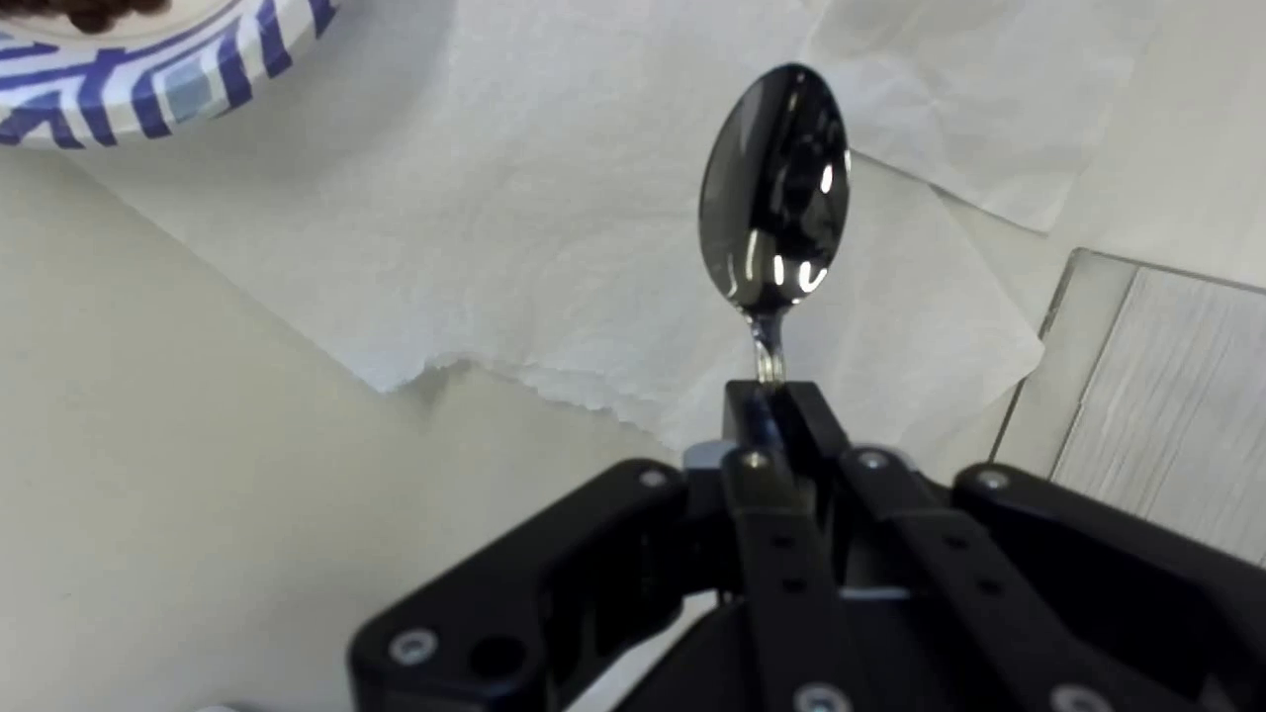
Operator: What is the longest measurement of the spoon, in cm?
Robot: 5.6
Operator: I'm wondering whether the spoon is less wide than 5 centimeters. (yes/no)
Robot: Yes
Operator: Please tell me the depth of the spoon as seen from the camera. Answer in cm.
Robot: 15.9
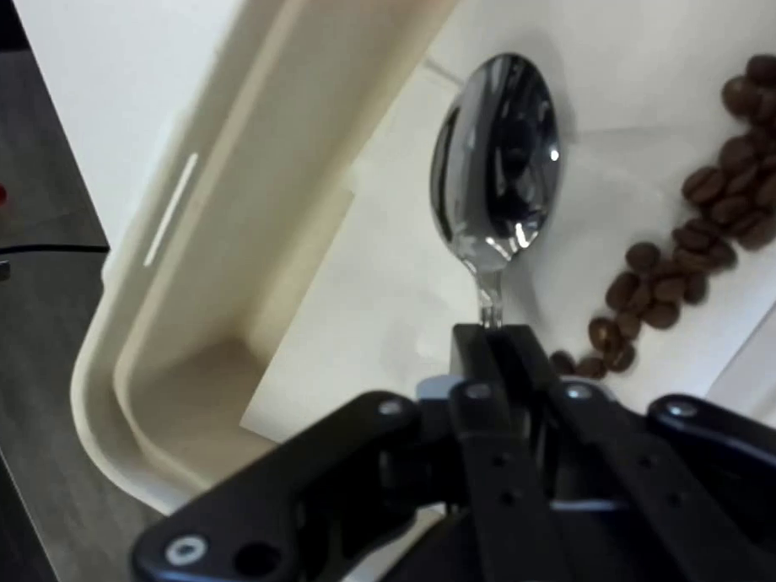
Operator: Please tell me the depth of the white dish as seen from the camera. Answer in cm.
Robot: 17.7
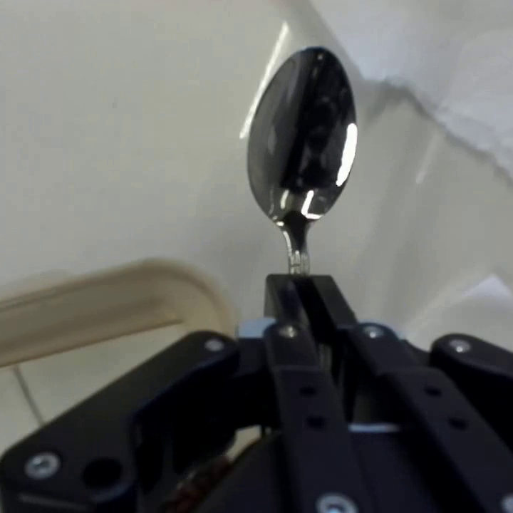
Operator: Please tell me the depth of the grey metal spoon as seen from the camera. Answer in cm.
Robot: 16.0
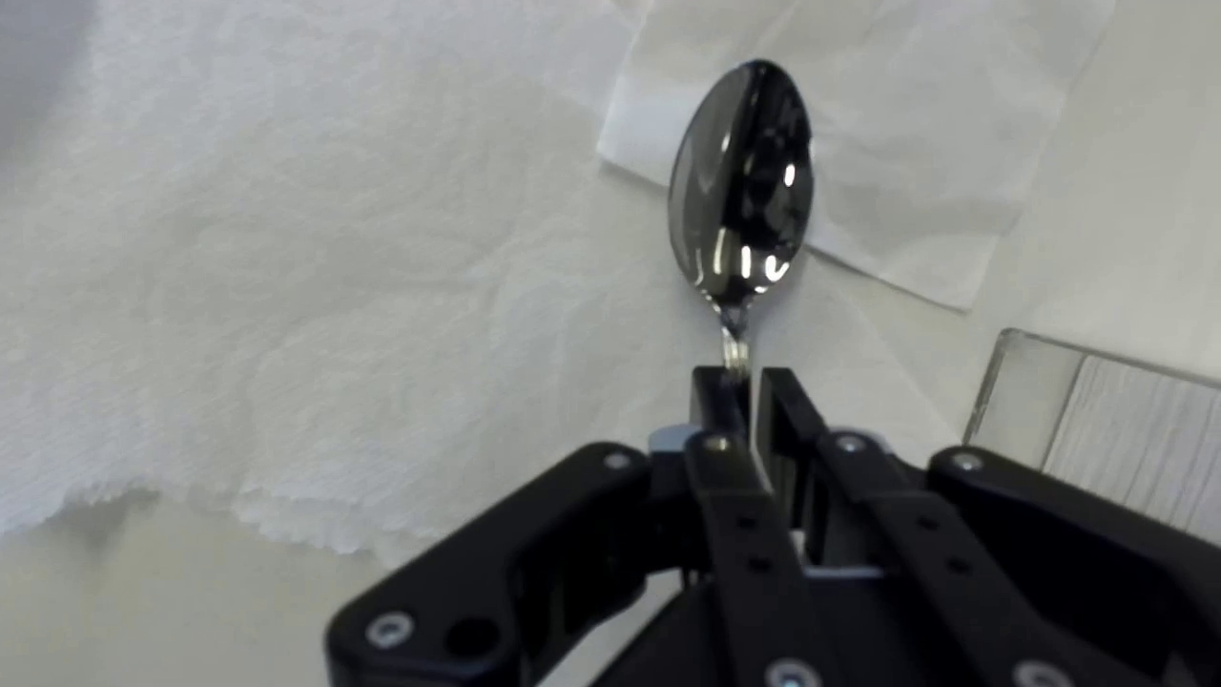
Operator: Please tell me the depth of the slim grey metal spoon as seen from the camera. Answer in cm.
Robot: 15.9
